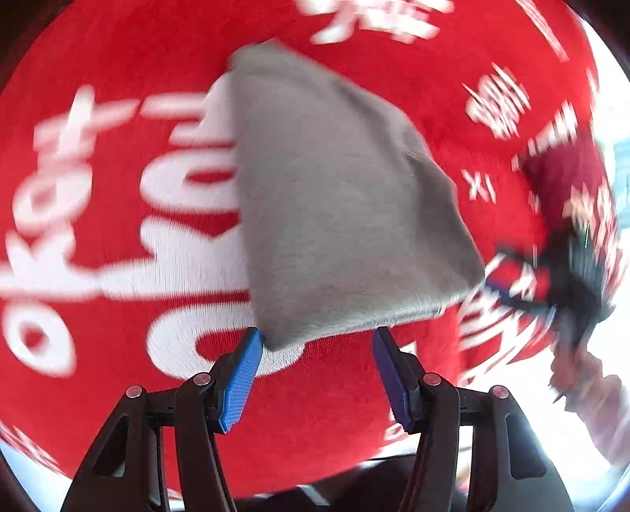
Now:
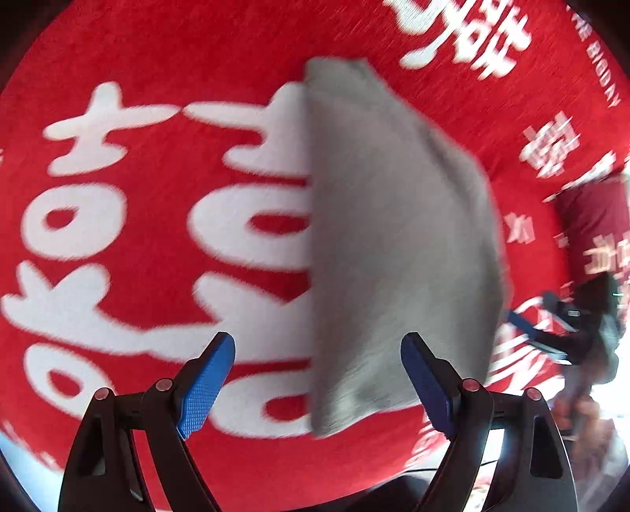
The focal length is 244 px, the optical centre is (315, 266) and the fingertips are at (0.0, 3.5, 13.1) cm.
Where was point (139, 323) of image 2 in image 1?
[95, 270]
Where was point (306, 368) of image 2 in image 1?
[237, 299]
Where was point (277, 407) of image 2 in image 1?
[211, 340]
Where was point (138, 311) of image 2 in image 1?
[95, 259]
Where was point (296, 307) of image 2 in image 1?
[225, 241]
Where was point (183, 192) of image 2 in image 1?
[135, 163]
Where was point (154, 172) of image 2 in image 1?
[114, 152]
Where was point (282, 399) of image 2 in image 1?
[216, 331]
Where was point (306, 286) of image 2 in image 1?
[233, 223]
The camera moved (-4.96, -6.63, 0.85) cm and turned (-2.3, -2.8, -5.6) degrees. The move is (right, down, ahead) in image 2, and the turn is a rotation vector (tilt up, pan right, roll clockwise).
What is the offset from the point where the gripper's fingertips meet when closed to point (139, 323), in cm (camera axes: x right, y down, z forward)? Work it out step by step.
Same point in image 1: (95, 270)
Lens distortion: too large to triangulate
Depth by eye ≈ 15.1 cm
Right of the camera ≈ -13.8 cm
Down from the camera ≈ 4.5 cm
From the fingertips = (right, down, depth) - fingertips = (-13.8, 4.5, 15.1) - (0.0, 3.5, 13.1) = (-13.8, 1.0, 2.0) cm
Between the fingers? no
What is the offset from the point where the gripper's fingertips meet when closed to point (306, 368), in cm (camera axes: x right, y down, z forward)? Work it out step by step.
Same point in image 1: (237, 299)
Lens distortion: small
With the camera's turn undone = (237, 299) rotated by (2.3, 2.8, 5.6) degrees = (248, 282)
Parallax in y = 282 - 368 = -86 px
Pixels from centre = 282 - 266 = 16 px
Depth = (focal length · move down - pixels from centre · move ahead) / parallax = (244 · (-6.63) - 16 · 0.85) / (-86) = (-1617.72 - 13.6) / (-86) = -1631.32 / (-86) = 19.0 cm
Right of the camera ≈ -0.7 cm
Down from the camera ≈ 8.4 cm
From the fingertips = (right, down, depth) - fingertips = (-0.7, 8.4, 19.0) - (0.0, 3.5, 13.1) = (-0.7, 4.9, 5.9) cm
Between the fingers? no
